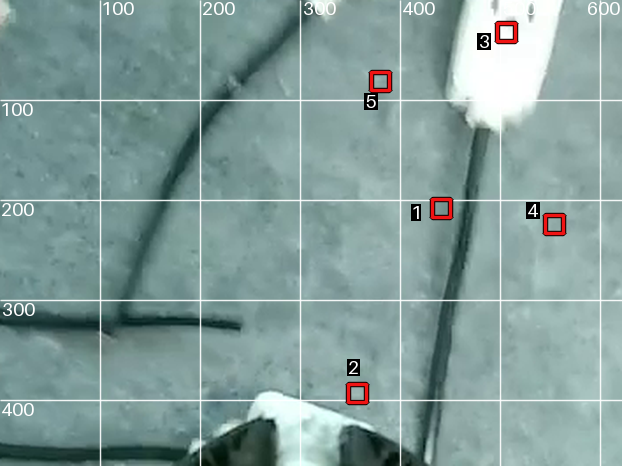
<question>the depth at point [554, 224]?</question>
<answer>about 26.4 cm</answer>
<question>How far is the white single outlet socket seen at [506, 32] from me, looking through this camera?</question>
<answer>about 25.3 cm</answer>
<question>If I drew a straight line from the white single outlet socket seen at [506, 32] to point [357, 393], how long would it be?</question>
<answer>about 12.5 cm</answer>
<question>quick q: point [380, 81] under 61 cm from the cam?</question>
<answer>yep</answer>
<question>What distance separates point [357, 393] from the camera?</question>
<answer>about 25.9 cm</answer>
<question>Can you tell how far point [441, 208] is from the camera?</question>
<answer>about 26.6 cm</answer>
